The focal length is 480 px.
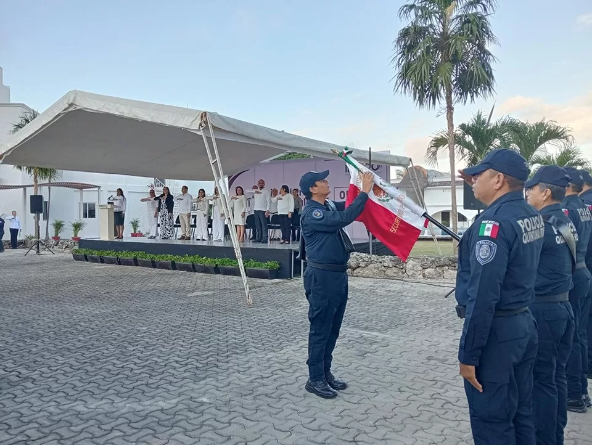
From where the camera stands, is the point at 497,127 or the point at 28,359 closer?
the point at 28,359

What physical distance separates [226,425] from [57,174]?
2516cm

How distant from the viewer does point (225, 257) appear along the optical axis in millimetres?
12758

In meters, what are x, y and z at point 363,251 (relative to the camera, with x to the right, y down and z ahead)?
(2.04, 0.87, 14.63)

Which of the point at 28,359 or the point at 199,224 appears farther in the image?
the point at 199,224

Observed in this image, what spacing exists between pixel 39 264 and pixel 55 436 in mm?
14177

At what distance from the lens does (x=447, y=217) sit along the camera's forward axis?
29656 millimetres

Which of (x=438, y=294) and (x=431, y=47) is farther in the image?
(x=431, y=47)

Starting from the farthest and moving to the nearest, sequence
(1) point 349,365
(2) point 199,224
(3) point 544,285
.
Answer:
(2) point 199,224, (1) point 349,365, (3) point 544,285

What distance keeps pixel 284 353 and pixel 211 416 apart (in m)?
1.80

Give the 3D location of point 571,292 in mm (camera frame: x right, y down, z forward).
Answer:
(2275, 577, 3996)

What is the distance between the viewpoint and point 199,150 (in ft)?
46.0

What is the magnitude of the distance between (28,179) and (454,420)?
28.3 meters

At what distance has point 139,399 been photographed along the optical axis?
425cm

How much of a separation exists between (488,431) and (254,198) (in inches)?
540

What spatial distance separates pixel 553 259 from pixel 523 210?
1037mm

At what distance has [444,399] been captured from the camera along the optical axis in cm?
415

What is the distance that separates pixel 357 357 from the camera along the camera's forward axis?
539 centimetres

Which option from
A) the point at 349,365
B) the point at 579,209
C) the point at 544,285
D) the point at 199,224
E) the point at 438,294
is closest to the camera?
the point at 544,285

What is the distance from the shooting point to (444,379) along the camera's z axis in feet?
15.2

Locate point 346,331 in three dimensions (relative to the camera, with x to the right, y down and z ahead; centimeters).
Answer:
(68, 147, 651)

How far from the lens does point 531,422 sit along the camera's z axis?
103 inches

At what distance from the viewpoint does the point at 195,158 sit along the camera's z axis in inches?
601
